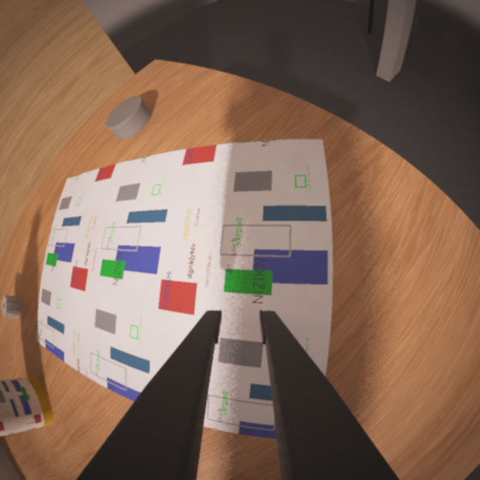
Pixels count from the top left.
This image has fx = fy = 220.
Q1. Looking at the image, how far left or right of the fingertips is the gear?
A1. Left by 31.3 cm

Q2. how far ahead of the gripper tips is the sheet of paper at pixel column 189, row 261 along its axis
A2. 3.6 cm

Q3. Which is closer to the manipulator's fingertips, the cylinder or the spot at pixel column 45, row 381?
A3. The cylinder

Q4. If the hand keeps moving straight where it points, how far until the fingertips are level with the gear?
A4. 4.6 cm

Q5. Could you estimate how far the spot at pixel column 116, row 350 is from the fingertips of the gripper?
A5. 11.1 cm

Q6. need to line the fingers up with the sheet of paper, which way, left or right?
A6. Left

